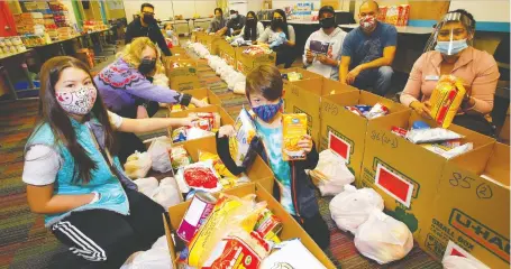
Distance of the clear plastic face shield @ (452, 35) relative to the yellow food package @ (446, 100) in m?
0.35
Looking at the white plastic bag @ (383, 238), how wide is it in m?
0.22
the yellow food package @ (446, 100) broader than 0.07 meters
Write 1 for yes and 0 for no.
1
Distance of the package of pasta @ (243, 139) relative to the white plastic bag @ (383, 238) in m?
0.64
